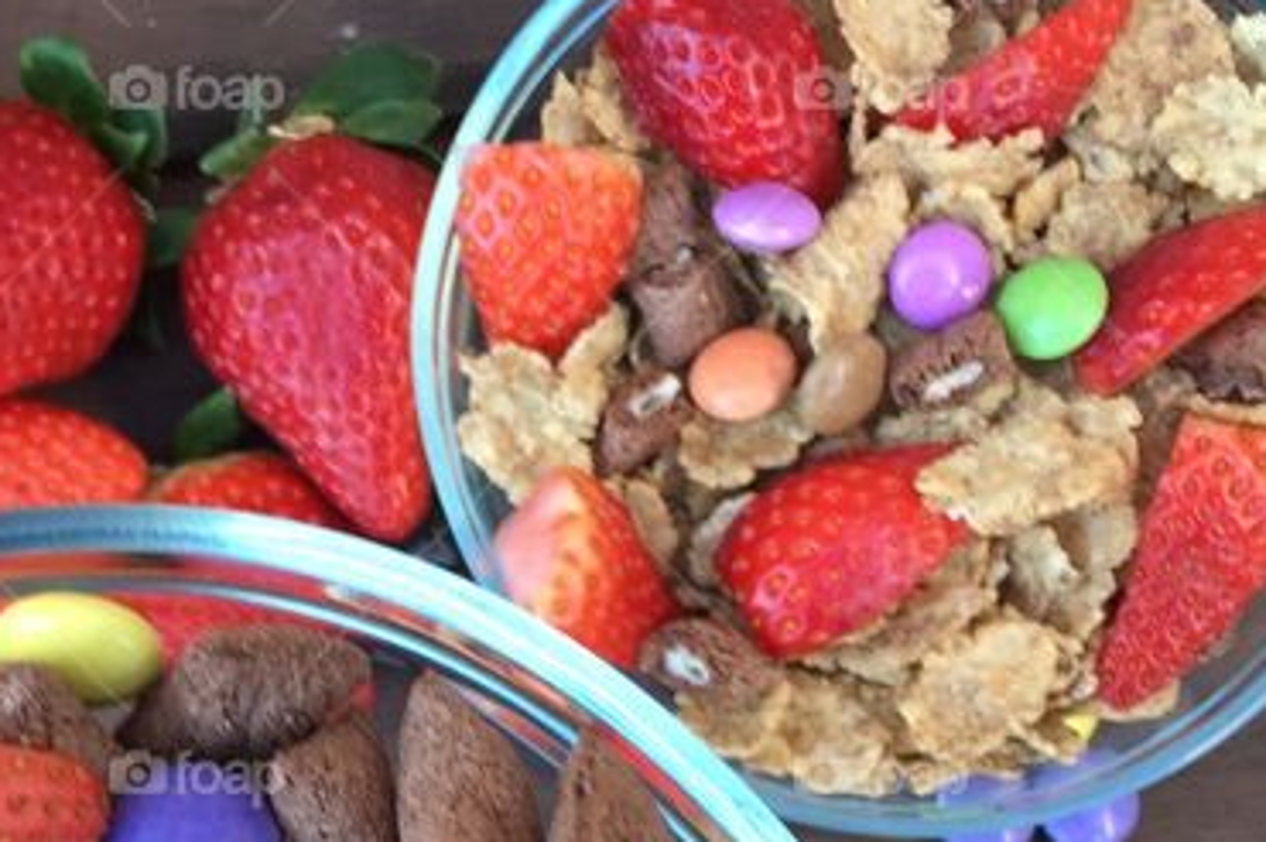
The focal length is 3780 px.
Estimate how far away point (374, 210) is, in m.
0.50
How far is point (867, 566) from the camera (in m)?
0.48
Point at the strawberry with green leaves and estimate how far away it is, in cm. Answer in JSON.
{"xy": [326, 282], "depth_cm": 49.5}
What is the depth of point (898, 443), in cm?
48.6
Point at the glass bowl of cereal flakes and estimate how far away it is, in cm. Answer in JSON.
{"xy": [928, 326], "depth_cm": 48.4}
